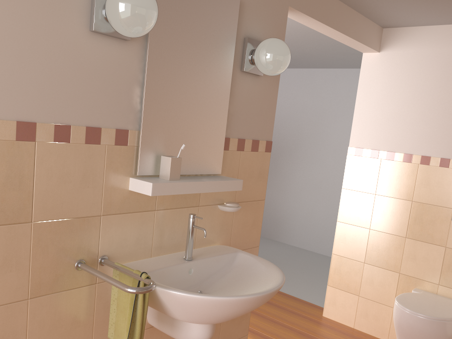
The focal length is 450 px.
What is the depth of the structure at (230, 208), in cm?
219.0
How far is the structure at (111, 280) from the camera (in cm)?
157.0
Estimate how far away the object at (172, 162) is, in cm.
179.5
